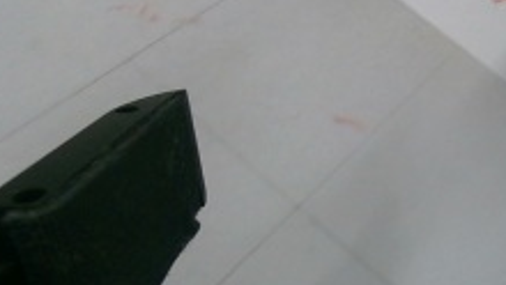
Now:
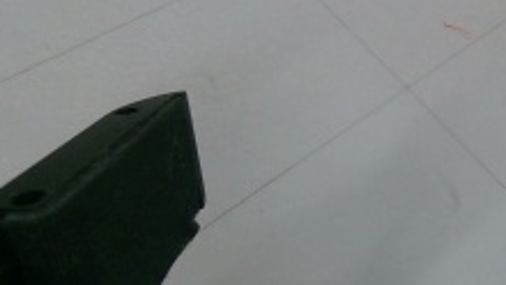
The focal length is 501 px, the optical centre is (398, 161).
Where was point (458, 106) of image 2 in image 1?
[360, 219]
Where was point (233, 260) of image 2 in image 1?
out of view
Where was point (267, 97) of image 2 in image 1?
hidden
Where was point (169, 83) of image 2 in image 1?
out of view
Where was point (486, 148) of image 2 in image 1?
[395, 265]
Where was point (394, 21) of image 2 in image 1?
[277, 124]
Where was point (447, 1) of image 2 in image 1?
[336, 89]
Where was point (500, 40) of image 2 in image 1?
[400, 128]
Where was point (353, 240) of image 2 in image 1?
out of view
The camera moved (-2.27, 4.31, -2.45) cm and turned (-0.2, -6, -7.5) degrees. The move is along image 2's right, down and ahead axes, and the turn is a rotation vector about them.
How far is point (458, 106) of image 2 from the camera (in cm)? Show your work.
Match in image 1: (360, 219)
Lens distortion: small
Corrected for the turn = (360, 219) rotated by (0.2, 6, 7.5) degrees = (405, 215)
Shift in y = 215 - 106 = 109 px
Pixels from centre = 215 - 161 = 54 px
Depth = (focal length × move down - pixels from centre × move ahead) / shift = (501 × 4.31 - 54 × (-2.45)) / 109 = (2159.31 - (-132.3)) / 109 = 2291.61 / 109 = 21.0 cm
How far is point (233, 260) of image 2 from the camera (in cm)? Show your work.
Match in image 1: out of view, so can't triangulate
Estimated depth ≈ 16.7 cm
